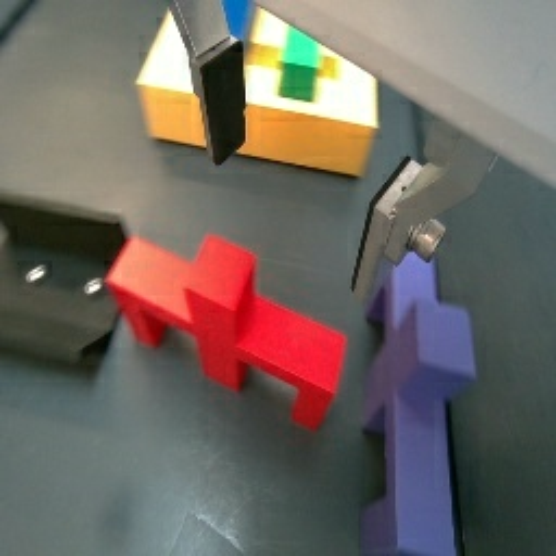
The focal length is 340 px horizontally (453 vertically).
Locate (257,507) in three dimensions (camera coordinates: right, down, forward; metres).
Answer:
(-0.010, 0.119, 0.233)

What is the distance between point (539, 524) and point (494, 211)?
18.1 cm

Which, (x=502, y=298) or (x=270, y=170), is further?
(x=270, y=170)

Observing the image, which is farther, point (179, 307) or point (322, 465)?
point (322, 465)

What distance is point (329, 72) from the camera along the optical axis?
14.78 inches

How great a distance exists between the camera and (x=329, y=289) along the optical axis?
308 millimetres

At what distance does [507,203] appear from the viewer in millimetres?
286

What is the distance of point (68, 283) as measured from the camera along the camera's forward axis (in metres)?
0.288

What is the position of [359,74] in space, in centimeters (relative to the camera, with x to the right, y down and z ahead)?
(9.2, -16.0, 35.5)

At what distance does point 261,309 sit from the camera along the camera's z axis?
0.219 meters

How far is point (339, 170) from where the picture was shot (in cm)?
36.3

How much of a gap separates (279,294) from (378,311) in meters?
0.087

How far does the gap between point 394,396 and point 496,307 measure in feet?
0.406

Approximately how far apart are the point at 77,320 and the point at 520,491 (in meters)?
0.331

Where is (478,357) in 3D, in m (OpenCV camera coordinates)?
(0.160, 0.046, 0.259)

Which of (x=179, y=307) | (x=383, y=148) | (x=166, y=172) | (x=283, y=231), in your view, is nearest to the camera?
(x=179, y=307)

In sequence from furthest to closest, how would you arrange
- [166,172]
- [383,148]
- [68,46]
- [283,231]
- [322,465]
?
[68,46] > [383,148] > [166,172] > [283,231] > [322,465]

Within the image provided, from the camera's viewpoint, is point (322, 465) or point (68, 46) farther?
point (68, 46)

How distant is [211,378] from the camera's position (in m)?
0.267

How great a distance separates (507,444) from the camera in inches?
8.92

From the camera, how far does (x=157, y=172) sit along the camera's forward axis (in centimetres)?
35.4

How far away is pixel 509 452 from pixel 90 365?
1.006 feet

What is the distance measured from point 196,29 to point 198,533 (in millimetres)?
221
